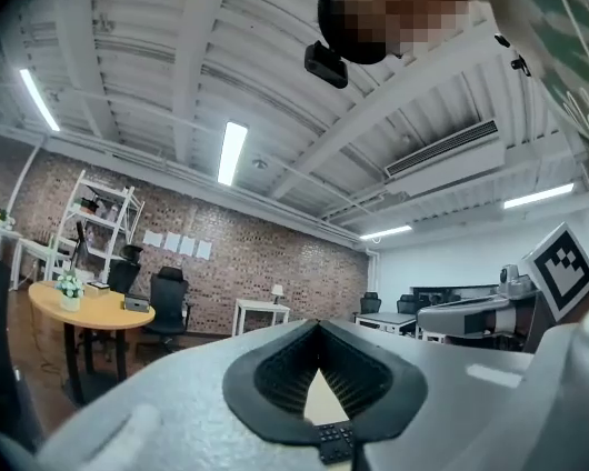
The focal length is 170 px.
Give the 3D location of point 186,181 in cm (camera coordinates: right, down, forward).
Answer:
(-191.1, -93.8, 266.0)

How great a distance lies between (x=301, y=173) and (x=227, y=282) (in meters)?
2.210

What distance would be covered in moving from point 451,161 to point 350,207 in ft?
6.263

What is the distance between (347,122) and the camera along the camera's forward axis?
4.764 ft

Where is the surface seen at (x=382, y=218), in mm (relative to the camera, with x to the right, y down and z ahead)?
(2085, -420, 3622)

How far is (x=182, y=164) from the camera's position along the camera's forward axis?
2.377m

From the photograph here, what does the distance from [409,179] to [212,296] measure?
11.490ft

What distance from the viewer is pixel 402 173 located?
5.901 feet

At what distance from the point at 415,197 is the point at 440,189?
421 mm

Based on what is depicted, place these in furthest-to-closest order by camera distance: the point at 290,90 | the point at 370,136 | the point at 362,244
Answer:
the point at 362,244
the point at 370,136
the point at 290,90

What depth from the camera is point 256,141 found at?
2181mm

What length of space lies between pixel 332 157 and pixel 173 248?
2.879 meters

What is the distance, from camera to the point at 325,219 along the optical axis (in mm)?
3718

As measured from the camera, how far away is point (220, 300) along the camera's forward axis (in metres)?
2.733

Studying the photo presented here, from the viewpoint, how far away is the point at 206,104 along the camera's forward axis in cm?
164.3

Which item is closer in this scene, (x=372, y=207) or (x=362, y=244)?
(x=372, y=207)

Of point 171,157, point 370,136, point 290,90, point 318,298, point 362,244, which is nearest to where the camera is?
point 290,90

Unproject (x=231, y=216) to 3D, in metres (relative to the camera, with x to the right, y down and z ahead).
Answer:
(-1.187, -0.367, 3.103)

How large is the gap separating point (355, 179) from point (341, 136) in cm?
115.1

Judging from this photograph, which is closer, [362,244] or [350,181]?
[350,181]

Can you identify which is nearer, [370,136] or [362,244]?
[370,136]

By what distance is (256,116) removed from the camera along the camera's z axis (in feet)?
5.793

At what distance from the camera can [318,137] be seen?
1.932m
